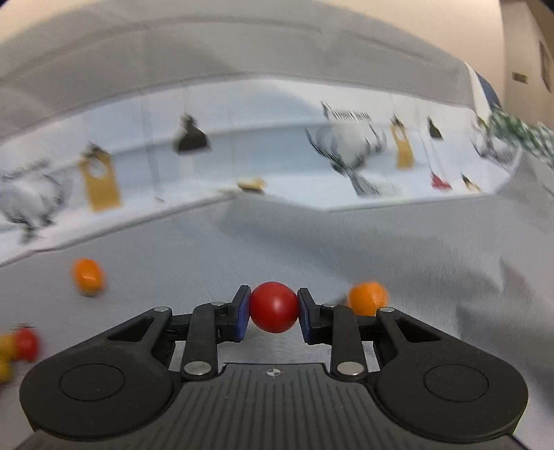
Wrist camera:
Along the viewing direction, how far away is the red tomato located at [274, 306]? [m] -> The red tomato located at [274, 306] sits 0.120 m from the camera.
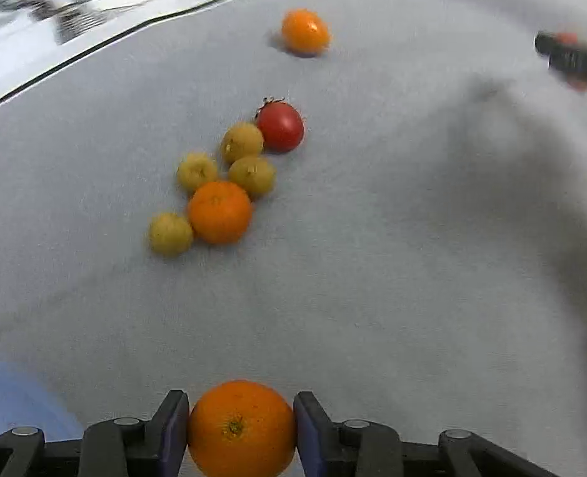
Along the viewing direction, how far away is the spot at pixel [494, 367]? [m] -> The spot at pixel [494, 367] sits 0.237 m from the camera.
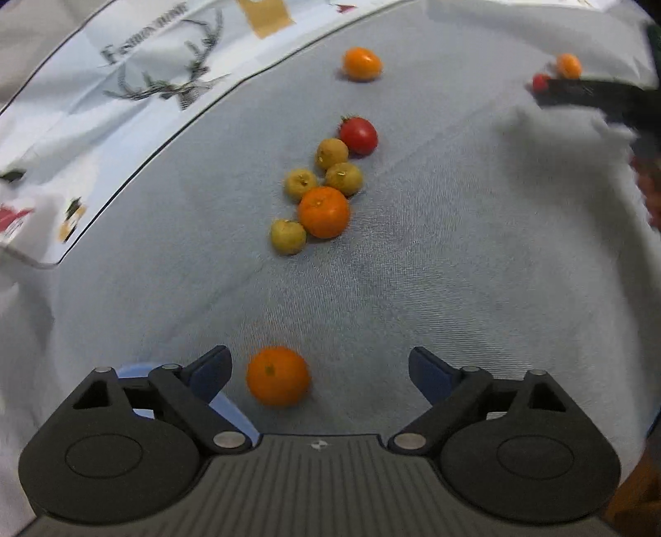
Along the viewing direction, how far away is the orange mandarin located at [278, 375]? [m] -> The orange mandarin located at [278, 375] sits 0.166 m from the camera.
